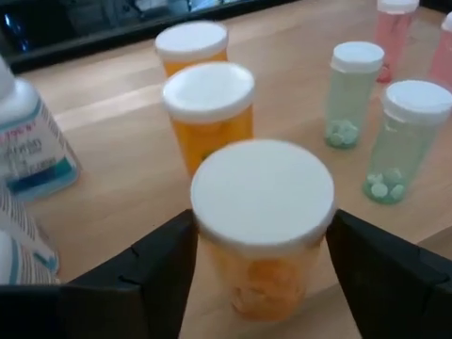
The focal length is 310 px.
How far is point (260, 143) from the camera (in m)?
0.113
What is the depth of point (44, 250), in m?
0.146
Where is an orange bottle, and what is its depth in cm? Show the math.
Position in the image: (190, 43)
Edges: (158, 54), (227, 35)
Apparent size = sqrt((227 - 158)**2 + (54 - 35)**2) = 72 px
True size ~ 4.3 cm
Depth = focal length * true size / apparent size = 310 * 4.3 / 72 = 18.5 cm
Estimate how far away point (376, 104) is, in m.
0.231
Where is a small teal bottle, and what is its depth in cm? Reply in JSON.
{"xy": [358, 56], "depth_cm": 16.0}
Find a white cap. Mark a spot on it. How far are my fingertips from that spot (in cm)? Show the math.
Where the fingertips would meet: at (260, 225), depth ~ 11.0 cm
White cap: at (262, 189), depth ~ 9.9 cm
Ahead = object depth - fingertip depth = 9.9 - 11.0 = -1.1 cm
Right of the fingertips ~ -0.1 cm
Down from the fingertips ~ -1.3 cm
Total distance = sqrt(ahead**2 + right**2 + down**2) = sqrt((-1.1)**2 + (-0.1)**2 + (-1.3)**2) = 1.7 cm
